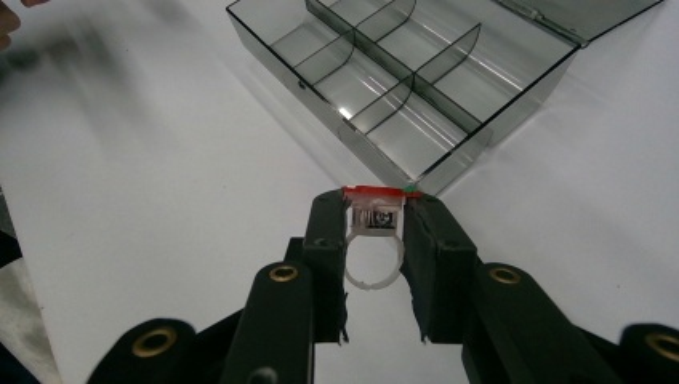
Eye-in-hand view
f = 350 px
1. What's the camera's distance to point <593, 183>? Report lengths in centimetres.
19.4
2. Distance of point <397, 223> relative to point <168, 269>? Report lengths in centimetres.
16.9
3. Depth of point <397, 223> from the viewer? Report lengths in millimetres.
95
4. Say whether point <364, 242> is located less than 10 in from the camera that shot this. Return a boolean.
True
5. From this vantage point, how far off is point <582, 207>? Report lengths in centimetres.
18.9
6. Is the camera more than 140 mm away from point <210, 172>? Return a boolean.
True
